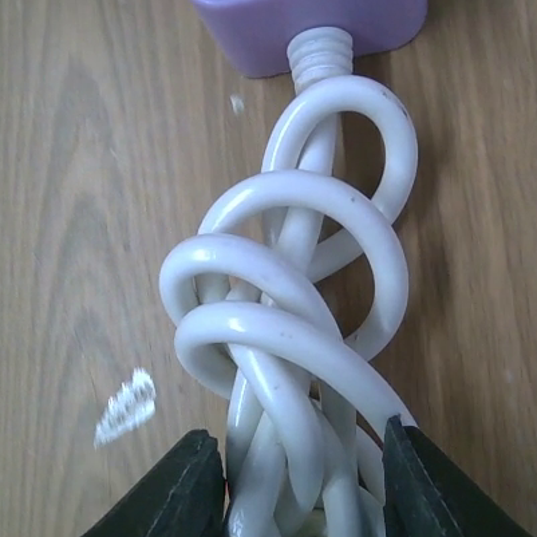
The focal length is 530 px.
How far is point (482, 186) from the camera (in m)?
0.118
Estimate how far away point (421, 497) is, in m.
0.066
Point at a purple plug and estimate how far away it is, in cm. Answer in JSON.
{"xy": [256, 0], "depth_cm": 9.8}
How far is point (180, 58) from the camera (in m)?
0.133
